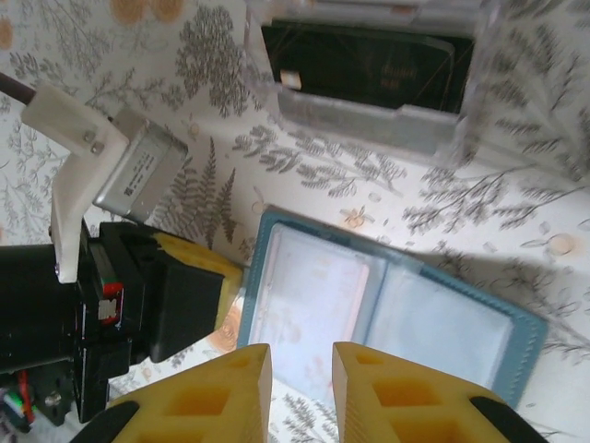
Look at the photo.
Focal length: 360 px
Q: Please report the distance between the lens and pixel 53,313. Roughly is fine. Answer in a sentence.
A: The z-distance from the camera to pixel 53,313 is 15 cm.
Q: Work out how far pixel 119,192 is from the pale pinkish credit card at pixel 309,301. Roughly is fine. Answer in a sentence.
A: The distance separating pixel 119,192 and the pale pinkish credit card at pixel 309,301 is roughly 12 cm.
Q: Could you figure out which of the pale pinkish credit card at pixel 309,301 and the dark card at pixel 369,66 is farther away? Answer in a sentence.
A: Comparing the dark card at pixel 369,66 and the pale pinkish credit card at pixel 309,301, the more distant object is the pale pinkish credit card.
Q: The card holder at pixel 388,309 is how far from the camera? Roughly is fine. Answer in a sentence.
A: By my estimate, the card holder at pixel 388,309 is 19 cm from the camera.
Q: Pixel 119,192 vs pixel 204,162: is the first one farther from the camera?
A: no
